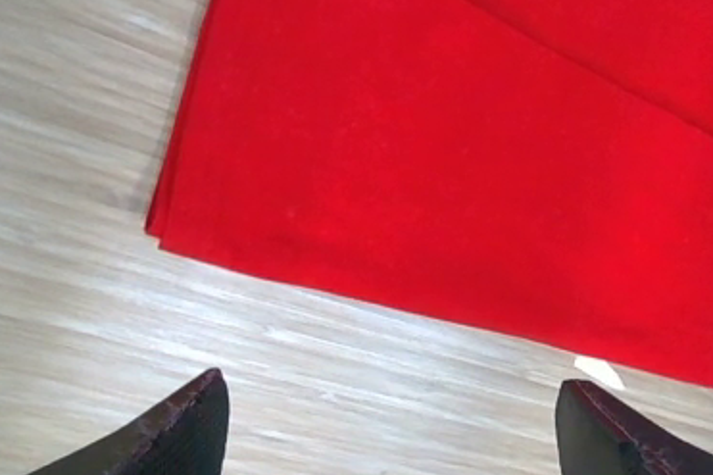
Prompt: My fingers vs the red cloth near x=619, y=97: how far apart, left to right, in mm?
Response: right by 96 mm

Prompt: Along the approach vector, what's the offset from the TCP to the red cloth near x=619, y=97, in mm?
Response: about 199 mm

